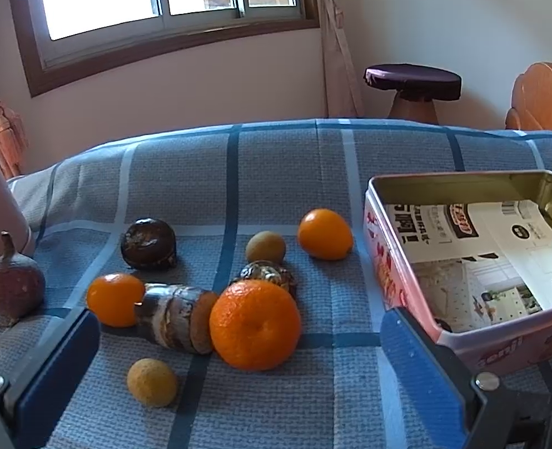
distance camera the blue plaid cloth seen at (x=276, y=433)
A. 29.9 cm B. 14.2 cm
B. 14.2 cm
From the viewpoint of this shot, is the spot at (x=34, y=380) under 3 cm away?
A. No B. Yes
A. No
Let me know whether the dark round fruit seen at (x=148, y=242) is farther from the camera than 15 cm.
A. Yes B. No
A. Yes
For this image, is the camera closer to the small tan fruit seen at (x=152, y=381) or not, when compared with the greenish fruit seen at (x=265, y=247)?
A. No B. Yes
B. Yes
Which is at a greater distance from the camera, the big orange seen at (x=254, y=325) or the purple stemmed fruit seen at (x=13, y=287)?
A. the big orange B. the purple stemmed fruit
B. the purple stemmed fruit
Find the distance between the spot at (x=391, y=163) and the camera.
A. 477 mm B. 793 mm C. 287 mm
C. 287 mm
